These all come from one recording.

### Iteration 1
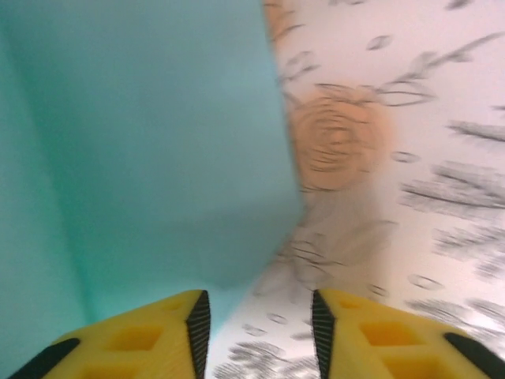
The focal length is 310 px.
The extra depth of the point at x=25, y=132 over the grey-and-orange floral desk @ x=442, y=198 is 0.03 m.

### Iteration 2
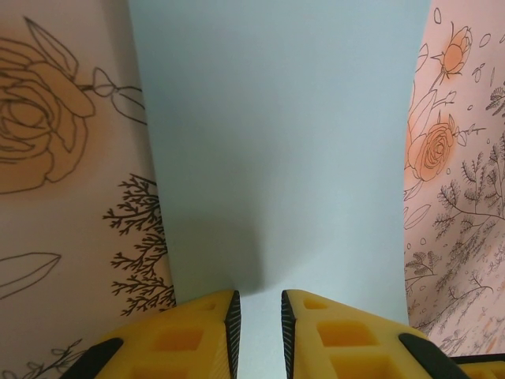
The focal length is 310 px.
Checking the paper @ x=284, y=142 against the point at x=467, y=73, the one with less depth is the paper @ x=284, y=142.

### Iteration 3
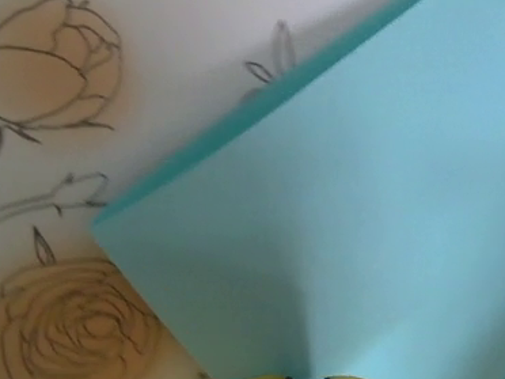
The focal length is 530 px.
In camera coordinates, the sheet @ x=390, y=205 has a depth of 0.10 m.
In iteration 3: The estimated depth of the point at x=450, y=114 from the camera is 0.10 m.

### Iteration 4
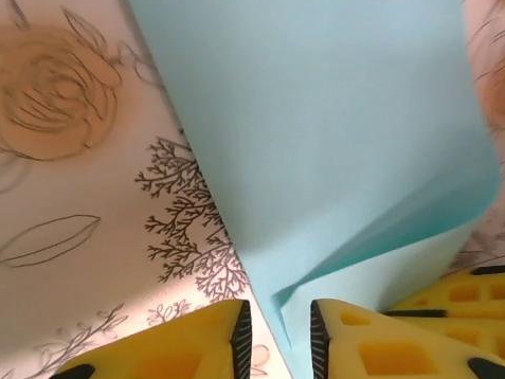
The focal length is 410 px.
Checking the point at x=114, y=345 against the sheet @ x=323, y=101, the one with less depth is the point at x=114, y=345.
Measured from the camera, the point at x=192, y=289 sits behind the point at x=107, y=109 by 0.02 m.

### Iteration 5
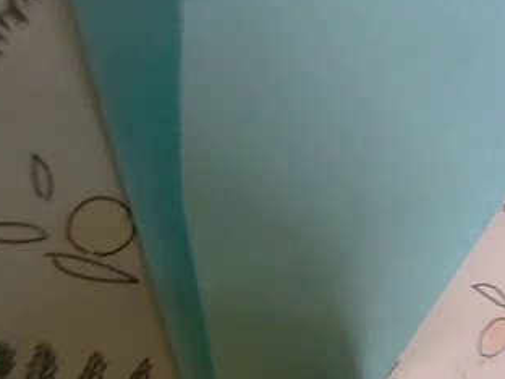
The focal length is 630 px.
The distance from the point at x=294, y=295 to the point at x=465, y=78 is 0.04 m.
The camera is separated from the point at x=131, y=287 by 0.08 m.
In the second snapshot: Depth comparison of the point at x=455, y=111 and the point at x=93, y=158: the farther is the point at x=455, y=111.
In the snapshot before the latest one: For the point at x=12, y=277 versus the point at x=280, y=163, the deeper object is the point at x=280, y=163.
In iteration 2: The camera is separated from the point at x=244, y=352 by 0.10 m.
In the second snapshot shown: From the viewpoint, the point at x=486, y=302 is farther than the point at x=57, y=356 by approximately 0.19 m.
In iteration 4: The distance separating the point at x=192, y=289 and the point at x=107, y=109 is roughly 0.05 m.
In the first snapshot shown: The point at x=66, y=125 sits 0.11 m from the camera.
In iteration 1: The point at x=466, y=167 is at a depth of 0.08 m.
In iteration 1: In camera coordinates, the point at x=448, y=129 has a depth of 0.08 m.
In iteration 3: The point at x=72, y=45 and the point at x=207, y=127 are 0.02 m apart.
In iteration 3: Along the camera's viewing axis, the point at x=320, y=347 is 0.10 m out.
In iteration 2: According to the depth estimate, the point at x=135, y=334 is 0.06 m from the camera.
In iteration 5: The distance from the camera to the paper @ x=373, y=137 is 0.08 m.
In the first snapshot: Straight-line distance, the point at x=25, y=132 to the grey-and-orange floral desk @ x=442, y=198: 0.14 m.
